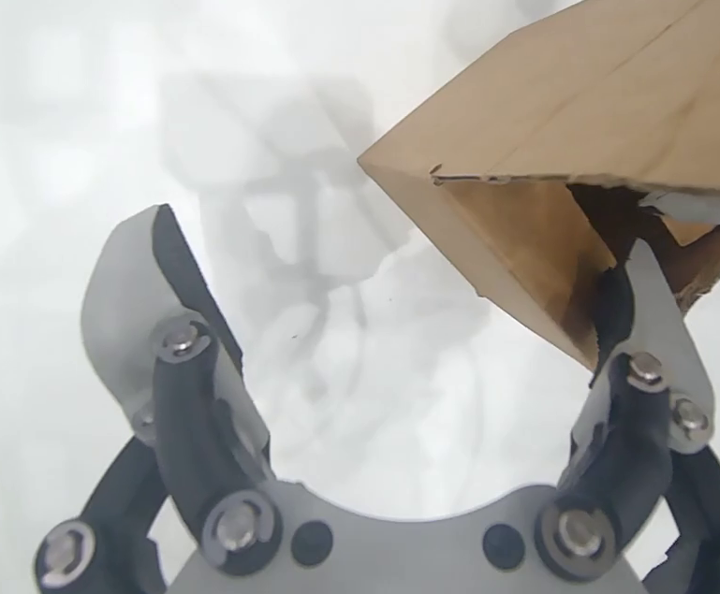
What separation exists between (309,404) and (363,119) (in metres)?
0.11

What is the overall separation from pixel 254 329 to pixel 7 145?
0.318ft

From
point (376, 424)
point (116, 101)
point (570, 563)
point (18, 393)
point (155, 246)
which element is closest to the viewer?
point (570, 563)

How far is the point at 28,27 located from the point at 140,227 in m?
0.09

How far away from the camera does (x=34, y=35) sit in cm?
13.0

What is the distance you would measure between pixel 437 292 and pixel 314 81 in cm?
9.4

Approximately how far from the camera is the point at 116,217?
5.98 inches

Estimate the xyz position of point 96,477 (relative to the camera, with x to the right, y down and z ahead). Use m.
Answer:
(-0.095, 0.065, 0.180)

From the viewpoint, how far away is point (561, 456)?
0.23 meters

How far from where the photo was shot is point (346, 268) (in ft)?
0.57

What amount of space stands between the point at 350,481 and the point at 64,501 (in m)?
0.11

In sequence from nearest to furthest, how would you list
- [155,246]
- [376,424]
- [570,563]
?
1. [570,563]
2. [155,246]
3. [376,424]

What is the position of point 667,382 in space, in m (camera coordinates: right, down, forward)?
(0.057, 0.016, 0.079)

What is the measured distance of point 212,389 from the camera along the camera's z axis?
0.08 metres

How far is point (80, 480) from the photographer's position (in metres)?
0.18

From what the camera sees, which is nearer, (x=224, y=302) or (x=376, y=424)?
(x=224, y=302)

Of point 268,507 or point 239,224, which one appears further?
point 239,224

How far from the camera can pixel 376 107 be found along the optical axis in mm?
155

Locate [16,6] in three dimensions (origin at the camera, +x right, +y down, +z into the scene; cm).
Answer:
(-10.3, -8.5, 12.6)

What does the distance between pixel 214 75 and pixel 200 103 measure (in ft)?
0.03

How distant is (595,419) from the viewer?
8.2 centimetres

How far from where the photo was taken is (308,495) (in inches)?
2.71

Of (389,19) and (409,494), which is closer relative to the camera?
(389,19)
